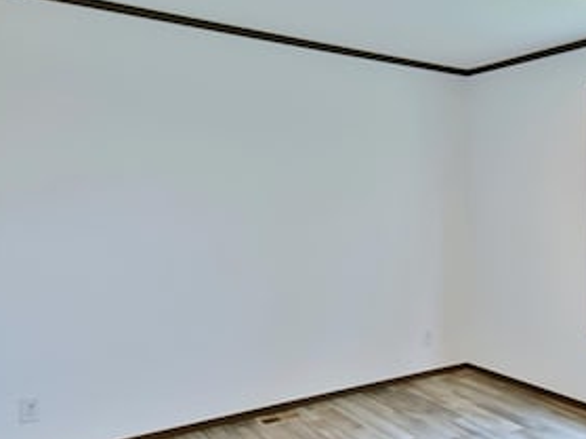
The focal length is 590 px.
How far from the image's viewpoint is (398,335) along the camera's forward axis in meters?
4.39

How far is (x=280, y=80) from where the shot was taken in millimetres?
3876

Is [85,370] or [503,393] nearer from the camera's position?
[85,370]

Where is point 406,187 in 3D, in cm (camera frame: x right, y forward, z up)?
(87, 439, 24)

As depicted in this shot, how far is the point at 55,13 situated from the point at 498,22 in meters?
2.38

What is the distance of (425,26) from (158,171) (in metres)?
1.77

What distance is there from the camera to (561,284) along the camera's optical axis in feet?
12.3

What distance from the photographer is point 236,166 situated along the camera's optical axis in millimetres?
3755

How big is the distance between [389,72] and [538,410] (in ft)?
8.43

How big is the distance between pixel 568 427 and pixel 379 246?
5.70ft

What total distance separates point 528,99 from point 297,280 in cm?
207

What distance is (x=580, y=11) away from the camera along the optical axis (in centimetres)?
301

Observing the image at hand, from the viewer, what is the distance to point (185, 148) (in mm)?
3609

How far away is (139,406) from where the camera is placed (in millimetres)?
3540

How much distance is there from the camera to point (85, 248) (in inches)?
134

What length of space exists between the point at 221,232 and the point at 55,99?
3.66 ft

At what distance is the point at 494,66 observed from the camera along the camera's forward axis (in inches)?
169

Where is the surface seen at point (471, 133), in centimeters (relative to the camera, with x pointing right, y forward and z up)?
(145, 459, 70)

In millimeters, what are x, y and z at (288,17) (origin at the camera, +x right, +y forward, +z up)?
(-3, 3470, 1171)

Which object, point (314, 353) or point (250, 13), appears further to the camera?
point (314, 353)

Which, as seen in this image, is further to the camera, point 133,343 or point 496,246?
point 496,246
